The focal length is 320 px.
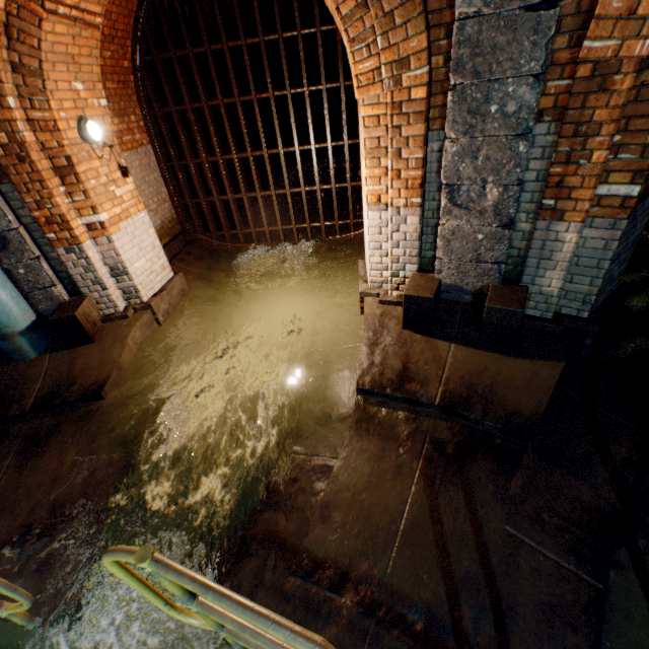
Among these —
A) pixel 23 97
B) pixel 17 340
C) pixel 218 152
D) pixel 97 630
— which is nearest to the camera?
pixel 97 630

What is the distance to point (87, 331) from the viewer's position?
4156 millimetres

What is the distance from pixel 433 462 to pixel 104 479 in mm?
2930

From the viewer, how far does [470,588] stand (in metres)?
1.99

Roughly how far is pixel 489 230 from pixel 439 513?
252 centimetres

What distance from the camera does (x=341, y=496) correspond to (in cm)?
253

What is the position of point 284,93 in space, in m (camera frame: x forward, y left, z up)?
(5.53, 0.68, 3.93)

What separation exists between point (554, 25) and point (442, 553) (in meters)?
3.65

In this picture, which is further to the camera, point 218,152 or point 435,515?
point 218,152

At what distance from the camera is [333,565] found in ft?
7.11

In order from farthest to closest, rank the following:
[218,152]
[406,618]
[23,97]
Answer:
[218,152], [23,97], [406,618]

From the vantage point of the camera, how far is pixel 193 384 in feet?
13.3

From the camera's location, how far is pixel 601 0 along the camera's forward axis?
2.09 metres

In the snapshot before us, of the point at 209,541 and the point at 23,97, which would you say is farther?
the point at 23,97

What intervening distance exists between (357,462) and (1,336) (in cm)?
443

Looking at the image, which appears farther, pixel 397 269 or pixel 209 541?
pixel 397 269

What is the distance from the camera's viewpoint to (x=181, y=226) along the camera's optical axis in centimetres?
695

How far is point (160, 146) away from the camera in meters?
6.16

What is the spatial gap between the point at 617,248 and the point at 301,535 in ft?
12.0

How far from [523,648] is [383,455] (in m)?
1.32

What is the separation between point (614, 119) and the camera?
7.78 ft

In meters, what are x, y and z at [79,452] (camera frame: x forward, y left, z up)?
(3.17, 2.39, -1.25)

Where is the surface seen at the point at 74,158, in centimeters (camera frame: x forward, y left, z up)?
(369, 285, 189)
